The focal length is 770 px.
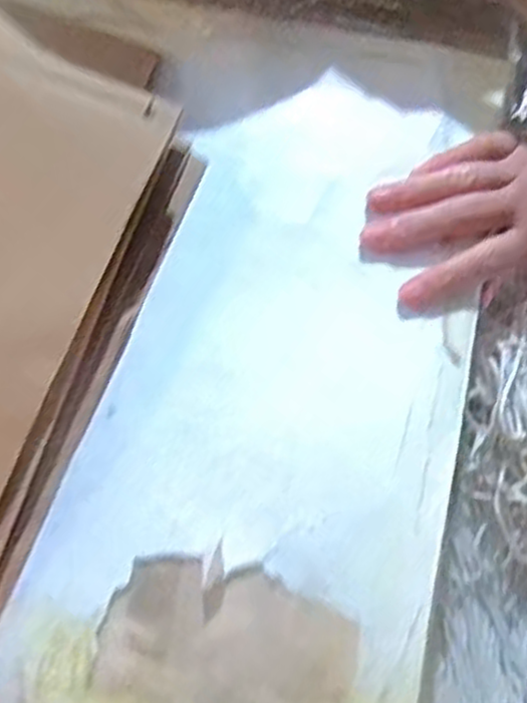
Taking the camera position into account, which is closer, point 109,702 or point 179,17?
point 109,702

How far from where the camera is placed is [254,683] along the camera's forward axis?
363 mm

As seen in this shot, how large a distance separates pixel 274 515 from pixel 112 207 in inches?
6.86

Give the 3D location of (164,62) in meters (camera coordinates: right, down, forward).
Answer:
(-0.058, -0.171, 0.448)

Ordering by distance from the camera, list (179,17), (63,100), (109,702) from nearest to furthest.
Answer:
(109,702)
(63,100)
(179,17)

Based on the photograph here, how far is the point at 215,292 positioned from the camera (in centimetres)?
40.8

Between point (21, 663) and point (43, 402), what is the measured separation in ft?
0.384

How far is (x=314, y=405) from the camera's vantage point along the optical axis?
391 millimetres

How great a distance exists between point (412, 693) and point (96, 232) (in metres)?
0.265

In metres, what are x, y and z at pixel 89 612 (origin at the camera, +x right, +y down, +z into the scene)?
(-0.078, 0.119, 0.373)

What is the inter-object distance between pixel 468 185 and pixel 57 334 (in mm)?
223

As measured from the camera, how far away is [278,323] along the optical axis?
1.323ft

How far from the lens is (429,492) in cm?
37.6

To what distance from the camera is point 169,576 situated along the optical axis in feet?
1.230

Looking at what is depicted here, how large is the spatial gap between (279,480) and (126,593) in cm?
8.7

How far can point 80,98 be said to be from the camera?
403 millimetres

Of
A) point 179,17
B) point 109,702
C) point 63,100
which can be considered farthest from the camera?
point 179,17

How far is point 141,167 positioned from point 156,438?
138 mm

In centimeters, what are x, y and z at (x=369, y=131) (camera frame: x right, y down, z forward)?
(6.1, -12.6, 42.4)

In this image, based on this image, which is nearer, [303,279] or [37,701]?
[37,701]

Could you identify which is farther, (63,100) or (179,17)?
(179,17)

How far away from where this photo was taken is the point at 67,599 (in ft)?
1.232

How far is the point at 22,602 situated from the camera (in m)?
0.377
